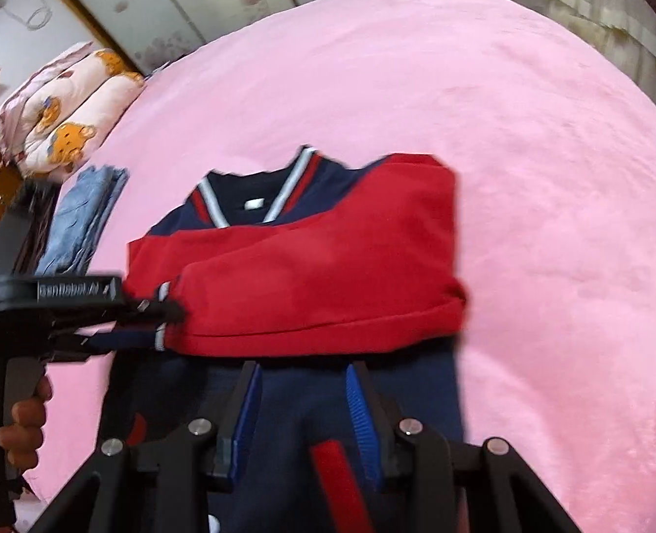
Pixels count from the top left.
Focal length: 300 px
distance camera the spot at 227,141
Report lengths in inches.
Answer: That's 14.8 in.
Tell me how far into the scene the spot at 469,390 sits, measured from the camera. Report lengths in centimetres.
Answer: About 14.5 cm.
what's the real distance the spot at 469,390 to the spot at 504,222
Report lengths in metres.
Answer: Approximately 0.117 m.
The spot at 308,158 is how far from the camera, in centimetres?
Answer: About 26.8 cm.
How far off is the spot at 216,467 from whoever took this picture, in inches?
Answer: I'd estimate 2.2 in.
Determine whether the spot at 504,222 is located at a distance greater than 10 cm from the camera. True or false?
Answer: true
